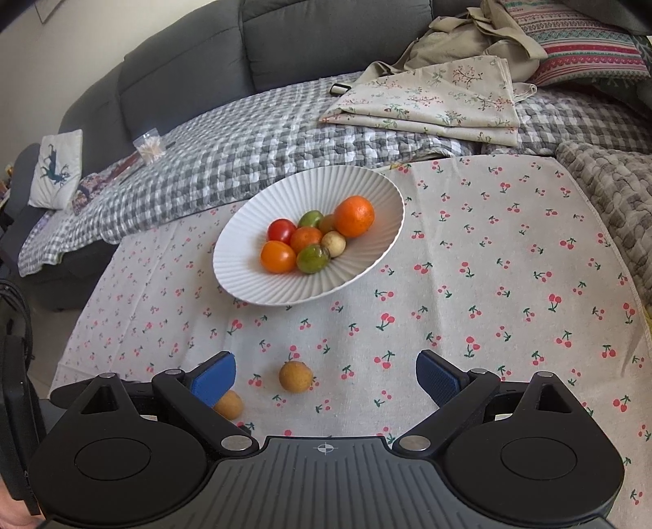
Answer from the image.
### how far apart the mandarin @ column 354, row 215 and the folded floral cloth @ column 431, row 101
11.7 inches.

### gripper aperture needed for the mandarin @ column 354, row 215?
1.7 inches.

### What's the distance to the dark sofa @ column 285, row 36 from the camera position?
26.1 inches.

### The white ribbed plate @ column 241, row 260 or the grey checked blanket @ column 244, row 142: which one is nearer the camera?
The white ribbed plate.

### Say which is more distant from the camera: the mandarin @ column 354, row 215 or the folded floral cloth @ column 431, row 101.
The folded floral cloth.

